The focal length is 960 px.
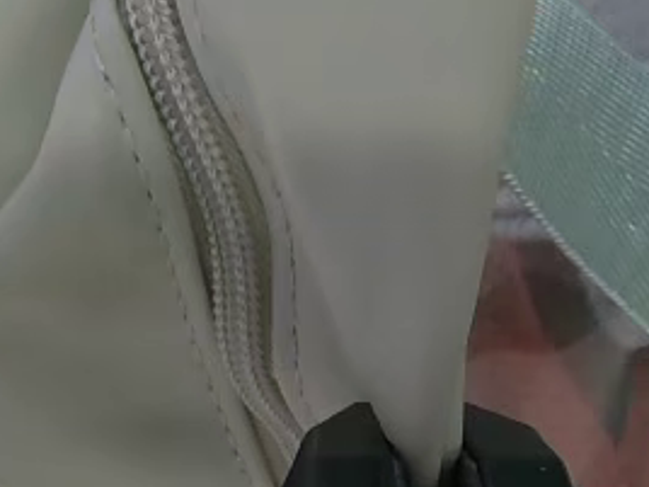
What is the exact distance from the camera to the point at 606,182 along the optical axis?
102 mm

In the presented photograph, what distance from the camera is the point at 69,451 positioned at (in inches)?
5.22

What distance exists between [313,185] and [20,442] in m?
0.069

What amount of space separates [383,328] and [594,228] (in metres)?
0.031

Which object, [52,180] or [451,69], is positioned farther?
[52,180]

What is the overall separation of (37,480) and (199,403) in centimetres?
3.5

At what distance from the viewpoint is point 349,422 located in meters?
0.084

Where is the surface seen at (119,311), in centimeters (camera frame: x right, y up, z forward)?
(-2.4, -0.8, 11.4)

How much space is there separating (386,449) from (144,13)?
54 millimetres

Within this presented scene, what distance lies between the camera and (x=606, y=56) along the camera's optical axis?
3.86 inches

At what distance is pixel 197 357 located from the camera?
0.115m

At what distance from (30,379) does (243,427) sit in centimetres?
3.0

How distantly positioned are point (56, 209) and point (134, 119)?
0.016 m

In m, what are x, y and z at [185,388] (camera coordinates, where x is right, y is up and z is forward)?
(-0.018, -0.019, 0.119)

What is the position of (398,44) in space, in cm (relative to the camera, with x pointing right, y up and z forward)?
(0.7, 1.7, 8.7)

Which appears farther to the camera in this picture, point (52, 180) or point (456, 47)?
point (52, 180)

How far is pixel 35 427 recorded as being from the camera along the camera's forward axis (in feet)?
0.426

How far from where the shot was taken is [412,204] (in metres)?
0.084

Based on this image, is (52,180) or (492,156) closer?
(492,156)

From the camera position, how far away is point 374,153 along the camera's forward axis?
85 millimetres

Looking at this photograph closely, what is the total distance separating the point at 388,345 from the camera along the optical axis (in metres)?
0.086
